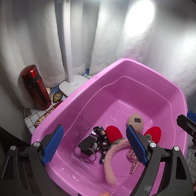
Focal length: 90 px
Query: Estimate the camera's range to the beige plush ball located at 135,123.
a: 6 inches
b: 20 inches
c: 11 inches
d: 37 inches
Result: c
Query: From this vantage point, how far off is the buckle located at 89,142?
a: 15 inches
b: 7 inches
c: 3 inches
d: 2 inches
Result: b
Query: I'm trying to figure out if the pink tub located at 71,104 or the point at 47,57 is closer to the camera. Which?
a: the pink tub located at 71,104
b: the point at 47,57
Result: a
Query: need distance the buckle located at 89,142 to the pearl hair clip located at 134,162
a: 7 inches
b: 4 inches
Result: a
